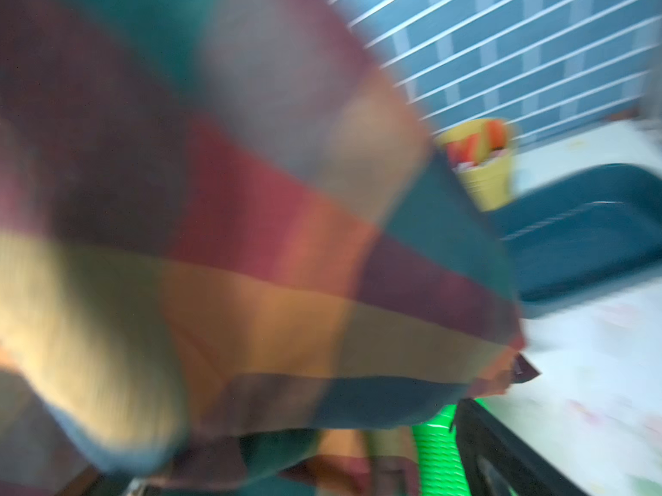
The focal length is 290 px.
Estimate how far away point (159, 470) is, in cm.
6.3
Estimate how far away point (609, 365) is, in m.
0.355
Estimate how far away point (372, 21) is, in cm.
49.5
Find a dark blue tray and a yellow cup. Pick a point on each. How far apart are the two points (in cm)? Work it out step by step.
Dark blue tray: at (607, 223), depth: about 44.3 cm
Yellow cup: at (487, 178), depth: about 43.8 cm
Difference across the image: about 19.7 cm
Depth difference = 44.3 - 43.8 = 0.5 cm
Distance = sqrt(difference across the image^2 + depth difference^2) = sqrt(19.7^2 + 0.5^2) = 19.7 cm
